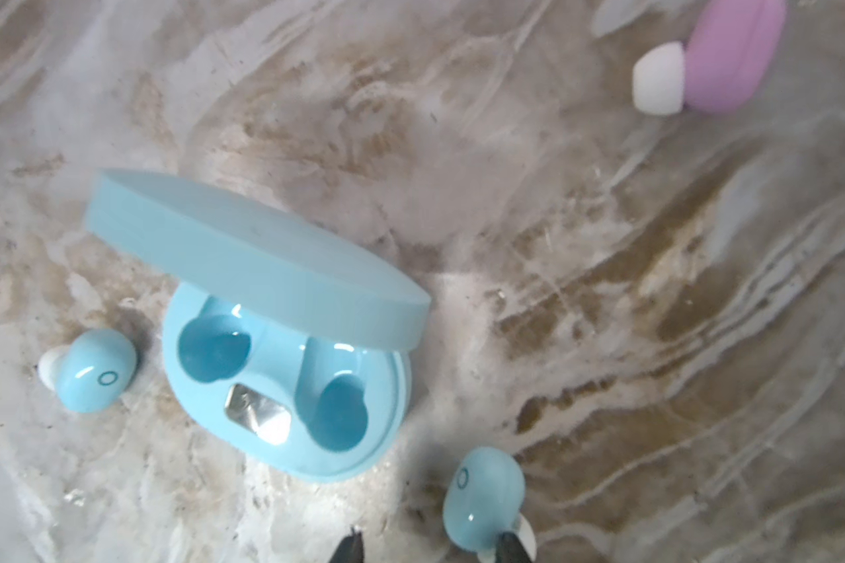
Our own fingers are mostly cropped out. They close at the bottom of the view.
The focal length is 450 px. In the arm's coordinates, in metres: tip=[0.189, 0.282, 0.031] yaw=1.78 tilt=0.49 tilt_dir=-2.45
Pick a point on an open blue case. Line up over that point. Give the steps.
Open blue case: at (286, 386)
Going straight down, the gripper lands at: (439, 520)
Gap right in the picture ≈ -0.030 m
Gap up in the picture ≈ 0.034 m
Picture right, in the arm's axes = (cos(yaw), sin(yaw)) = (cos(1.78), sin(1.78)) = (-0.208, 0.978)
Picture up, in the arm's axes = (-sin(yaw), cos(yaw)) = (-0.978, -0.208)
Move = gap right × picture right + gap up × picture up = -0.030 × (-0.208, 0.978) + 0.034 × (-0.978, -0.208) = (-0.027, -0.036) m
Goal = tip + move = (0.189, 0.282) + (-0.027, -0.036) = (0.162, 0.246) m
Length of the move = √((-0.027)² + (-0.036)²) = 0.045 m
Lined up before moving (within 0.02 m)? 0.045 ≥ 0.02, so no
